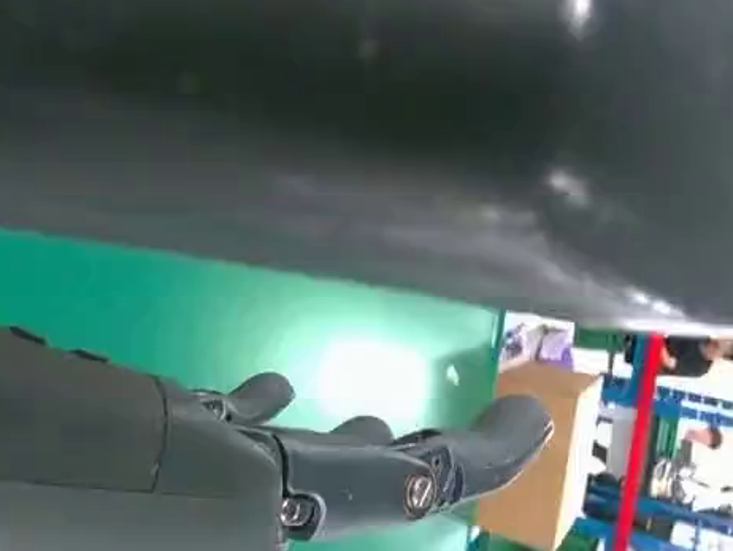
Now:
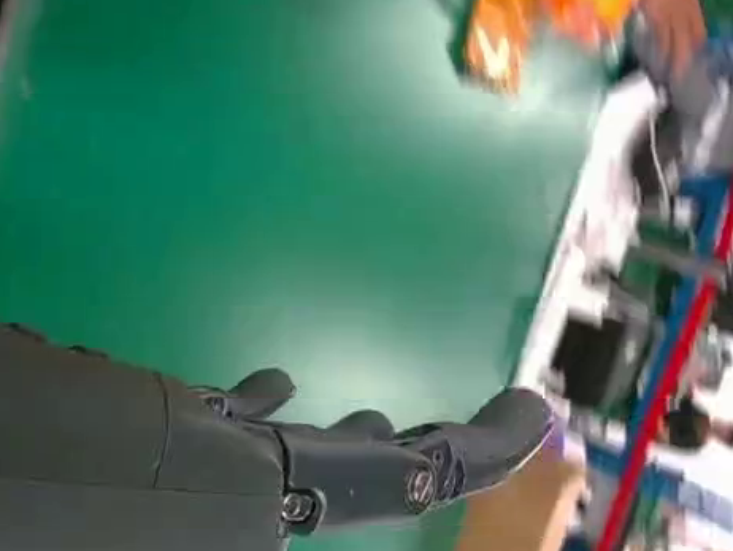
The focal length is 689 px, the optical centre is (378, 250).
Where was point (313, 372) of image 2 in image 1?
[284, 279]
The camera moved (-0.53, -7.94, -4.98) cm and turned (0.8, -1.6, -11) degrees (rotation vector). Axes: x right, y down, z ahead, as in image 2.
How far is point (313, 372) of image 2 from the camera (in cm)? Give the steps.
In image 1: (284, 279)
Lens distortion: small
Corrected for the turn = (284, 279) rotated by (-0.8, 1.6, 11) degrees = (299, 272)
Shift in y = 272 - 372 = -100 px
Pixels from centre = 272 - 250 = 22 px
Depth = (focal length * move down - pixels from centre * move ahead) / shift = (689 * (-7.94) - 22 * (-4.98)) / (-100) = (-5470.66 - (-109.56)) / (-100) = -5361.1 / (-100) = 53.6 cm
